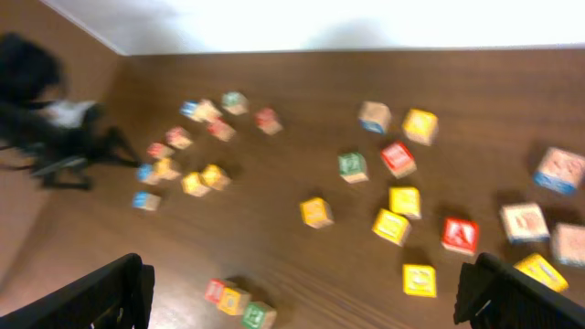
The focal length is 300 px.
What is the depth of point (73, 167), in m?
0.416
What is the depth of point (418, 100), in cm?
43.1
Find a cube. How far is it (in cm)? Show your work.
Position in the image: (419, 275)
Opposite edges: (403, 281), (435, 281)
Apparent size = 435 - 403 = 32 px
Actual size ≈ 3.2 cm
Distance = focal length * actual size / apparent size = 300 * 3.2 / 32 = 30.0 cm
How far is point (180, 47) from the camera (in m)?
0.753
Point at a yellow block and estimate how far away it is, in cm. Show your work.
Position in the image: (393, 225)
Opposite edges: (385, 237), (397, 214)
Apparent size = sqrt((397 - 385)^2 + (237 - 214)^2) = 26 px
Actual size ≈ 3.1 cm
Distance = focal length * actual size / apparent size = 300 * 3.1 / 26 = 35.8 cm
